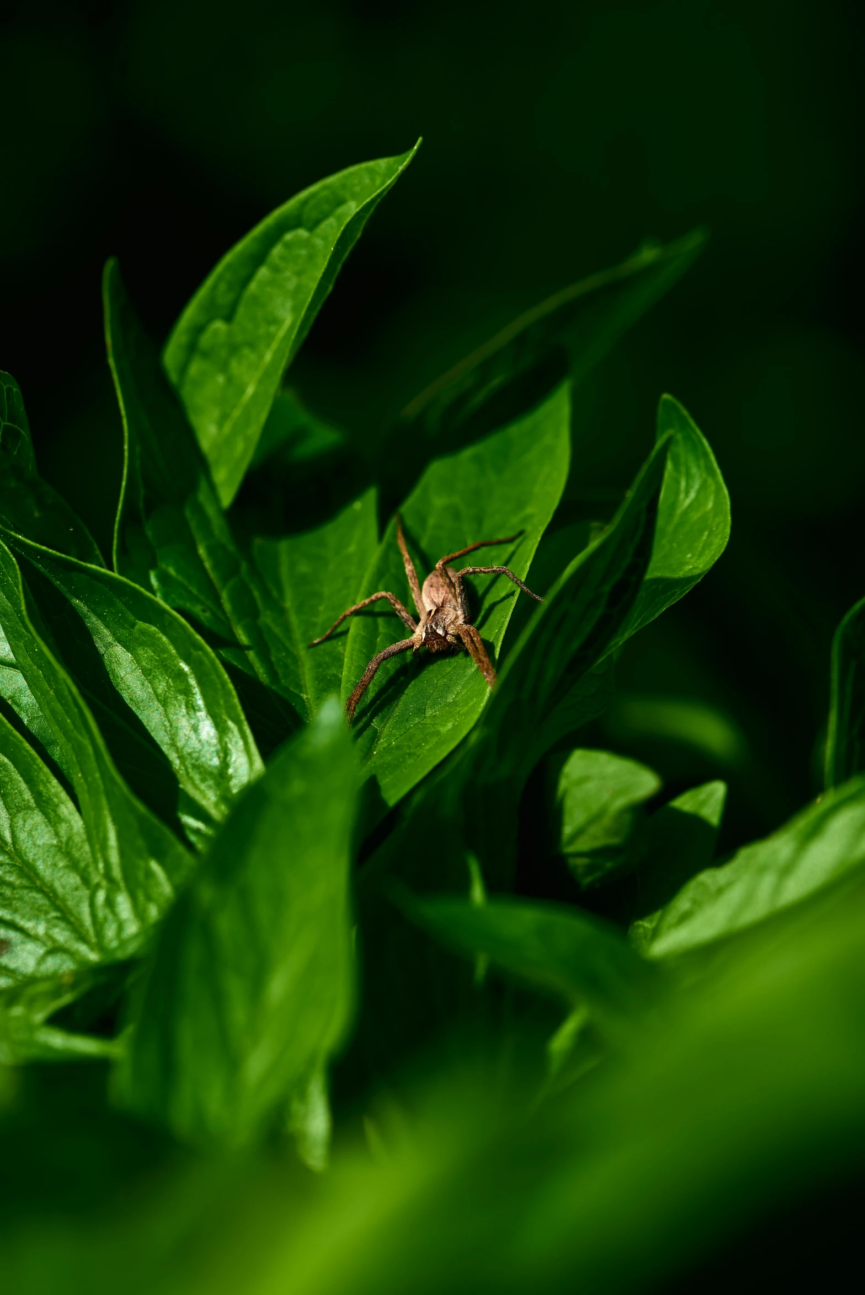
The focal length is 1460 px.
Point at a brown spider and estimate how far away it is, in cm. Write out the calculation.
Location: (434, 613)
Opposite edges: (346, 703), (522, 532)
Apparent size = sqrt((522 - 346)**2 + (703 - 532)**2) = 245 px
Physical size ~ 3.5 cm
Depth = focal length * physical size / apparent size = 1460 * 3.5 / 245 = 20.9 cm
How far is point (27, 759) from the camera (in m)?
0.183
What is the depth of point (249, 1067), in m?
0.143
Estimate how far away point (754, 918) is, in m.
0.160
